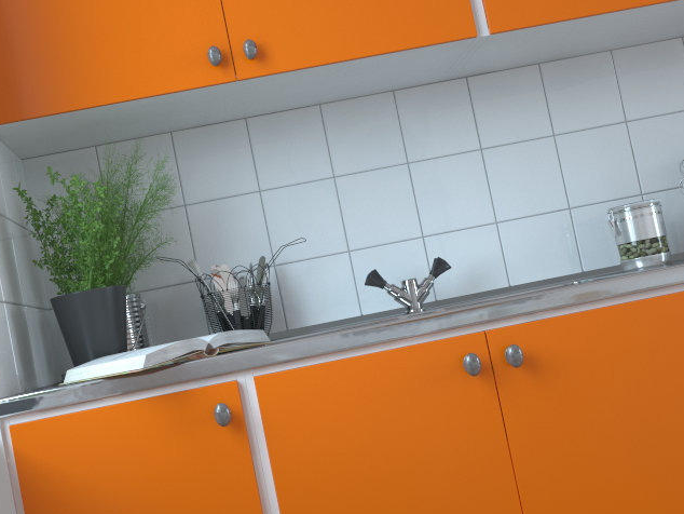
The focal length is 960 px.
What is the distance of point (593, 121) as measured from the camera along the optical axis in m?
2.46

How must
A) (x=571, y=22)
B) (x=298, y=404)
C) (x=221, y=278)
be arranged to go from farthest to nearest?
(x=221, y=278), (x=571, y=22), (x=298, y=404)

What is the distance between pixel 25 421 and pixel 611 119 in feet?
5.31

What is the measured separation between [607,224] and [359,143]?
65cm

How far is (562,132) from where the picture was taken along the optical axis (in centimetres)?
245

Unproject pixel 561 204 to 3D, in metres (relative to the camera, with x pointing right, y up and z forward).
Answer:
(0.54, 0.13, 2.43)

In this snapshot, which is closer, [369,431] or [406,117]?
[369,431]

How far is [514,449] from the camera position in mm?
1684

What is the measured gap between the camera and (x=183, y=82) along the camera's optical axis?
6.49 feet

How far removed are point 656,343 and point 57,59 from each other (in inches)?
50.7

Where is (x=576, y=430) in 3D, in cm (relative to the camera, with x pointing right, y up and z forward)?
(41, -30, 170)

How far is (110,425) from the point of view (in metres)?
1.60

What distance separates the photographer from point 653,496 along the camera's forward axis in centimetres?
171

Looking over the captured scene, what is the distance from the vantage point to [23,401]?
1.58m

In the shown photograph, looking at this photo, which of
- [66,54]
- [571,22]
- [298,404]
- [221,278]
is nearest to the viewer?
[298,404]

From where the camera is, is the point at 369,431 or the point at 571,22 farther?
the point at 571,22

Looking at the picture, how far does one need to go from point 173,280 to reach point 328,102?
583 millimetres

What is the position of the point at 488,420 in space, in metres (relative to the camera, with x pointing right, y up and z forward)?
(0.25, -0.28, 1.68)

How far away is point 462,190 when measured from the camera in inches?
94.7

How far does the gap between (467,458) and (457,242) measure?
0.82 metres

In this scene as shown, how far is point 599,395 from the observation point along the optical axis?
5.61 feet

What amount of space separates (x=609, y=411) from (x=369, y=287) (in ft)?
2.57

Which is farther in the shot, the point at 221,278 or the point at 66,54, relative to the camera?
the point at 221,278
